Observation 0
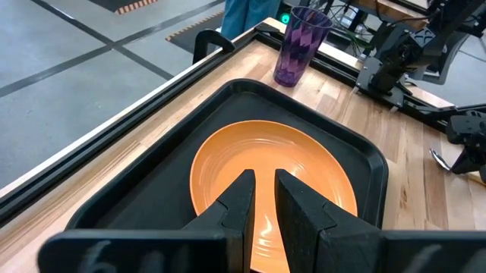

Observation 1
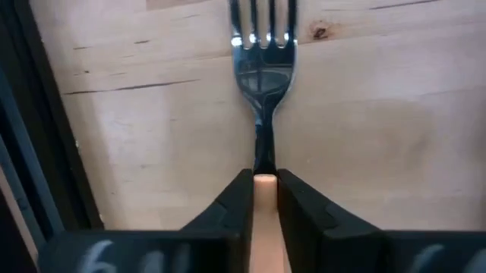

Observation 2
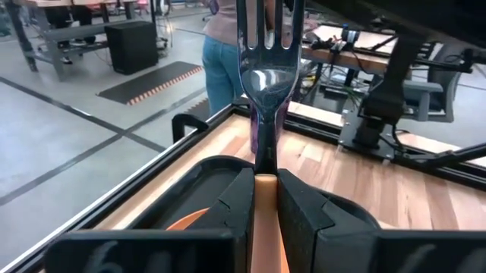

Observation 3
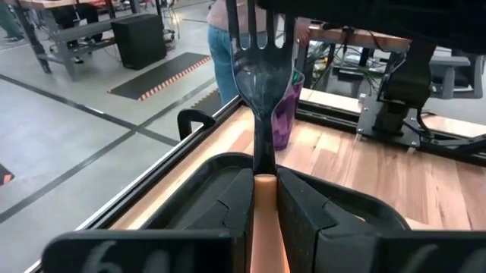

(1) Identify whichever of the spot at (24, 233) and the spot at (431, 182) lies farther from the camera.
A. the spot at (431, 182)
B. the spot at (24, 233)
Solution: B
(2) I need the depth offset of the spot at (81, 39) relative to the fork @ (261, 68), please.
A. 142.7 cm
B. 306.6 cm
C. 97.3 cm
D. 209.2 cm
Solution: B
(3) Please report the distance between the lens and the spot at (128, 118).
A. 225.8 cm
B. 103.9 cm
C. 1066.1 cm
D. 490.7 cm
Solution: A
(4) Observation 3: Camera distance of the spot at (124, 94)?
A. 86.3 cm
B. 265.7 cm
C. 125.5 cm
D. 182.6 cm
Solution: B
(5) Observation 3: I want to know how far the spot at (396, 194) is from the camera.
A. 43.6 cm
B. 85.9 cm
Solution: A
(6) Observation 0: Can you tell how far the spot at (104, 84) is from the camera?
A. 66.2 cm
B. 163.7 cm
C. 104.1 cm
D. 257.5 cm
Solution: B
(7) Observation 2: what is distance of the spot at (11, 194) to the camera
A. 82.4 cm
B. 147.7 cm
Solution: B
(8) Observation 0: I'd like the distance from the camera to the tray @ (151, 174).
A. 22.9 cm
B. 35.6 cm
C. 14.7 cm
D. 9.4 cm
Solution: B
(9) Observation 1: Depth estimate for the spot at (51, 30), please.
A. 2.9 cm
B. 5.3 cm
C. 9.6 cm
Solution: C
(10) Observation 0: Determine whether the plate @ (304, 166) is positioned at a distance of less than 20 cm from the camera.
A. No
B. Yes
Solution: A
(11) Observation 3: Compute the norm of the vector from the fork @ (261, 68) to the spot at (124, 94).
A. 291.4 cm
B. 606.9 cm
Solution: A
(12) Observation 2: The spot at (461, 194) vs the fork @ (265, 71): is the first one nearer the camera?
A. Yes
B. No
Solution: B
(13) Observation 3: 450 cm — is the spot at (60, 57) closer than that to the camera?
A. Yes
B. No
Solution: A
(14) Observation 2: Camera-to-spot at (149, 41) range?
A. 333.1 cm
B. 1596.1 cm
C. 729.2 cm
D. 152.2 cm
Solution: A
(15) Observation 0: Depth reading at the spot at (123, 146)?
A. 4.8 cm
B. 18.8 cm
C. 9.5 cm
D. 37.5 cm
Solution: D
